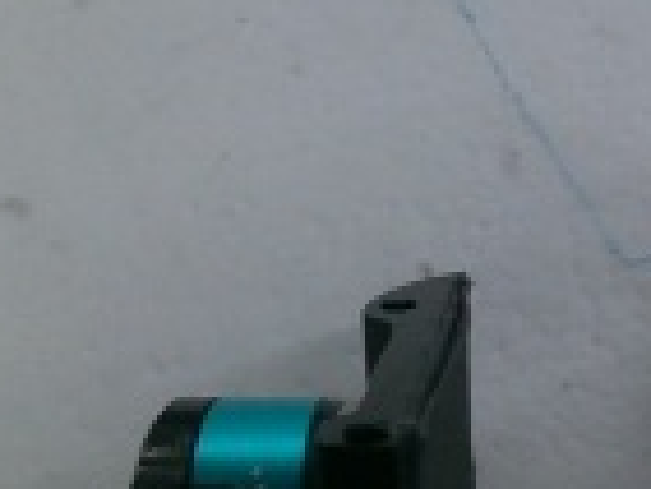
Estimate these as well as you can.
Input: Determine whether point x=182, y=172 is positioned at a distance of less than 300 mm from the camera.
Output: yes
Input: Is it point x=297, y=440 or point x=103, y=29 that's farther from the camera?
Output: It's point x=103, y=29.
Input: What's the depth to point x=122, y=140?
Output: 135 mm.
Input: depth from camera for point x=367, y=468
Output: Maybe 70 mm.
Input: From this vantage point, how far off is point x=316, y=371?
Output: Close to 117 mm.
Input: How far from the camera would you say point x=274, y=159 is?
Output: Approximately 131 mm.
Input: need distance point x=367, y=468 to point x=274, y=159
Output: Roughly 67 mm in a straight line.
